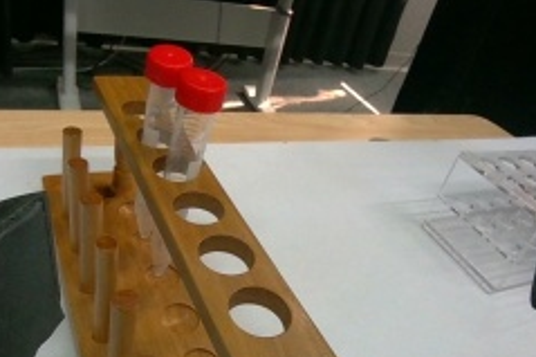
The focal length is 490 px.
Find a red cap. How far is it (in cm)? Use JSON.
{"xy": [200, 90], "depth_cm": 20.1}
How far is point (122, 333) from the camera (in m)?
0.184
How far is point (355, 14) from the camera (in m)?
2.461
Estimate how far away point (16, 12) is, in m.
1.937
